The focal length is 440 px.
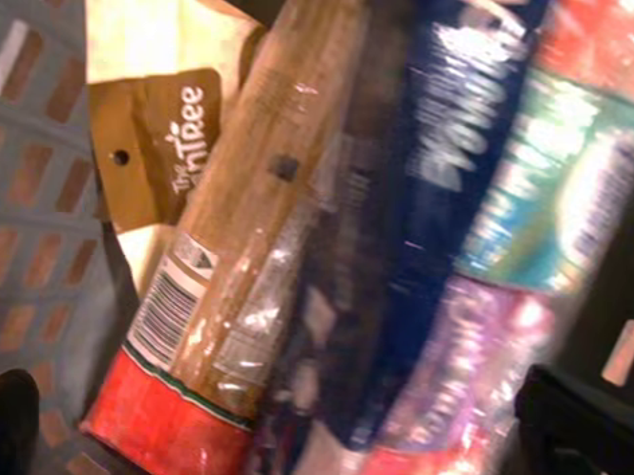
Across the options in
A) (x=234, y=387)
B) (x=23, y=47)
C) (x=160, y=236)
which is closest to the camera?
(x=23, y=47)

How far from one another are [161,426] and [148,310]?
51mm

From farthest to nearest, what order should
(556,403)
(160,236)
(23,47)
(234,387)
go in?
(160,236) > (234,387) > (23,47) > (556,403)

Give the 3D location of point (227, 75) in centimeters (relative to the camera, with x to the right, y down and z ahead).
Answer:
(-3.8, -6.9, 18.5)

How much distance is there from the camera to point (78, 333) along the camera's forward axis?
0.222 meters

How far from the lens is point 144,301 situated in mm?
187

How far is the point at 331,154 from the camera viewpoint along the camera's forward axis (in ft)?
0.504

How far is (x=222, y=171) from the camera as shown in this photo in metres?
0.174

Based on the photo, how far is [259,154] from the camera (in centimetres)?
16.9

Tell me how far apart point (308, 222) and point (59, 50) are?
11.2 cm

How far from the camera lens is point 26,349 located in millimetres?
198

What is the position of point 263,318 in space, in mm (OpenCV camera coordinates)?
(-21, 32, 172)

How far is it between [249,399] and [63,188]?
0.121 metres

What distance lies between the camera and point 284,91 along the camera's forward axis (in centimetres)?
16.4

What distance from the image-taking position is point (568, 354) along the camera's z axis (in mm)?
200

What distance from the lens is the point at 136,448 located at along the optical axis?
0.191 meters

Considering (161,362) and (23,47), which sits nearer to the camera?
(23,47)

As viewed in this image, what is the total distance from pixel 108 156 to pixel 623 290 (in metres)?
0.233

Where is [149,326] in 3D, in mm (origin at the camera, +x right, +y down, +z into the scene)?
(-72, 38, 183)

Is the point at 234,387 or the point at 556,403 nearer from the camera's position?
the point at 556,403

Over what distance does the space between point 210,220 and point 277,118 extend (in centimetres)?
4.8

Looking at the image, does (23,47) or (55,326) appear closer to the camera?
(23,47)
